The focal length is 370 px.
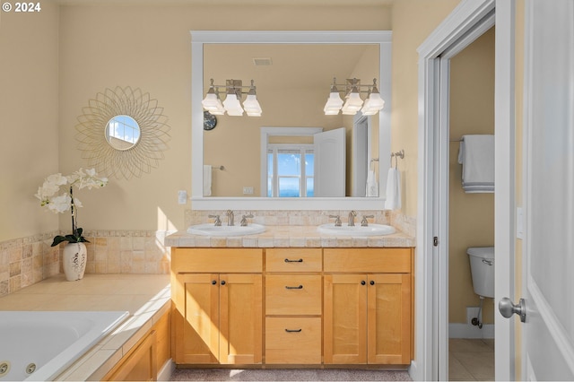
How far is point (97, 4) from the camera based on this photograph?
2814mm

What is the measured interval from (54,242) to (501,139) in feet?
9.07

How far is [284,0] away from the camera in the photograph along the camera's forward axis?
2.79m

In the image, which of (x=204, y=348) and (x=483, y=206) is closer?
(x=204, y=348)

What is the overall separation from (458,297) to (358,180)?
1.18 metres

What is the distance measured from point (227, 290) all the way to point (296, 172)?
1041mm

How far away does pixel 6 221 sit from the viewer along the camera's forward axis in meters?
2.30

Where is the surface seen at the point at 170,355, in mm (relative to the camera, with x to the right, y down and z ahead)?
(-734, 1040, 2312)

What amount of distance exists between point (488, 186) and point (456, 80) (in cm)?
82

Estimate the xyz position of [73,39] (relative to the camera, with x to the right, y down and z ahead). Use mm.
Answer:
(-1655, -1169, 2832)

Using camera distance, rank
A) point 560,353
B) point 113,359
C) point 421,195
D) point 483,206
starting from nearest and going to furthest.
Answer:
point 560,353 → point 113,359 → point 421,195 → point 483,206

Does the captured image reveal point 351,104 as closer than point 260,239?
No

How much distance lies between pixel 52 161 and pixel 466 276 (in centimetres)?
326

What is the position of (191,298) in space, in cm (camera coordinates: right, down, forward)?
(-60, 67, 230)

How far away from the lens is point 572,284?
1.78 ft

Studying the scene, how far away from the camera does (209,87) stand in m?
2.85

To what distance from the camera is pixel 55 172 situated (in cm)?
278

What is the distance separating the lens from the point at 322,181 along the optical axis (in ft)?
9.41

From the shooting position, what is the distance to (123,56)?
284cm

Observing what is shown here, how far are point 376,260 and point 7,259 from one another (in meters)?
2.33

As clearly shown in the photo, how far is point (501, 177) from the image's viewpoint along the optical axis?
1.36m

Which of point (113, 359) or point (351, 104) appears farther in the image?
point (351, 104)

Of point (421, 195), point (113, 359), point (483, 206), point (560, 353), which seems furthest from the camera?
point (483, 206)
